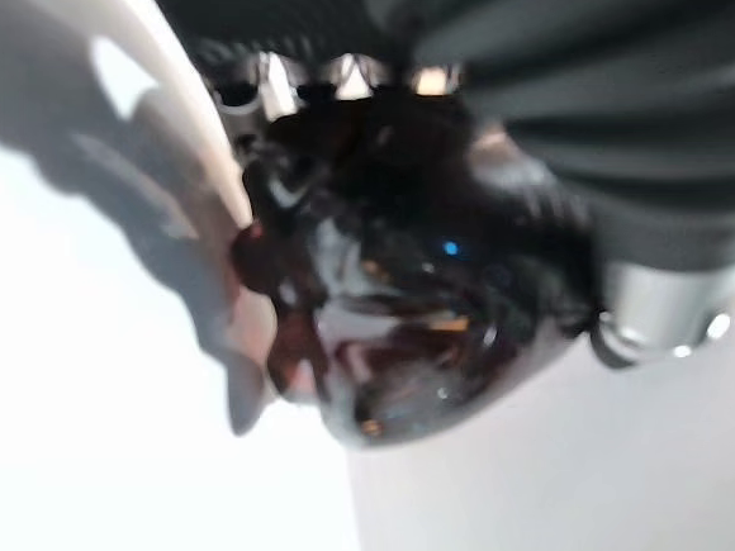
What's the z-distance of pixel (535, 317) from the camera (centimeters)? 9.0 cm.
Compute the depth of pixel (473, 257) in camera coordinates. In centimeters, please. 8.6 cm.
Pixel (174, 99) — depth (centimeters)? 11.8 cm.
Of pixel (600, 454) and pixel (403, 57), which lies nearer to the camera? Pixel (403, 57).
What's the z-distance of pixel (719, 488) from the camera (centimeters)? 14.0 cm.
